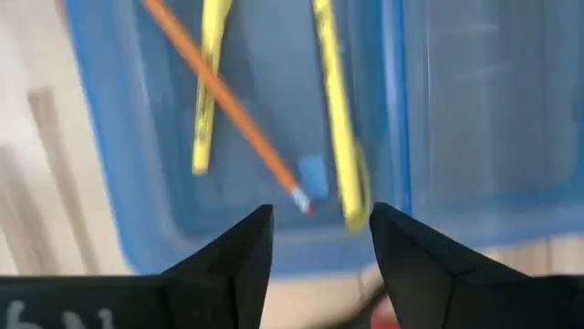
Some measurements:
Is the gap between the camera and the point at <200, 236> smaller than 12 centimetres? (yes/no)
no
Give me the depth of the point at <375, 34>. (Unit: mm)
Somewhere near 160 millimetres.
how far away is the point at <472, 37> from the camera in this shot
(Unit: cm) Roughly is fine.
The camera is 16 centimetres from the point at <472, 37>.
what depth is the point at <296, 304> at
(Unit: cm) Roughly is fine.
19 centimetres from the camera.
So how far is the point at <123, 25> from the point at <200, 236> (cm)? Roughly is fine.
About 12 centimetres.
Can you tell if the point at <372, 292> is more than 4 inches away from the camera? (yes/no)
yes
